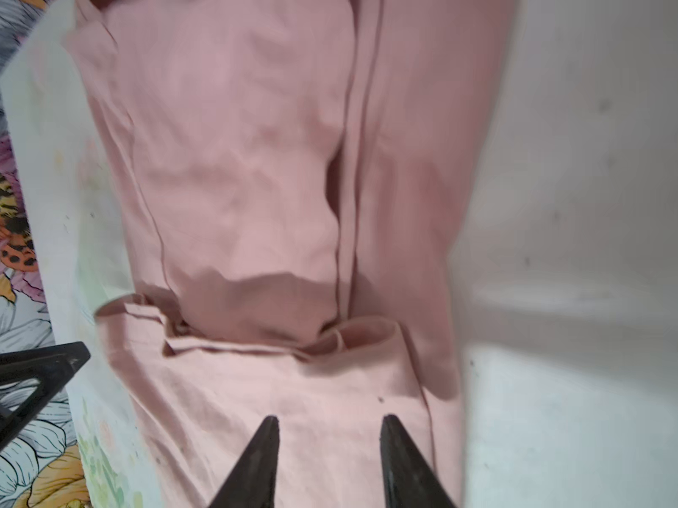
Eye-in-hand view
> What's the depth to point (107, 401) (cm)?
approx. 35.7 cm
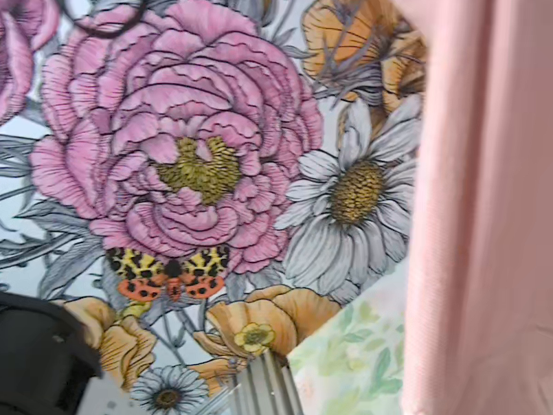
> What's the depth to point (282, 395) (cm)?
approx. 72.5 cm
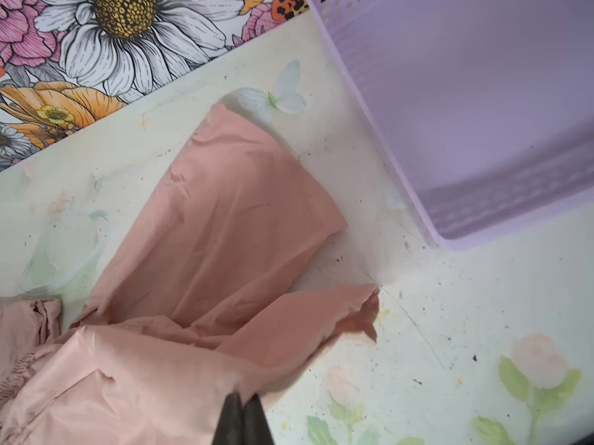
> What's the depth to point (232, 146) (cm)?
approx. 43.3 cm
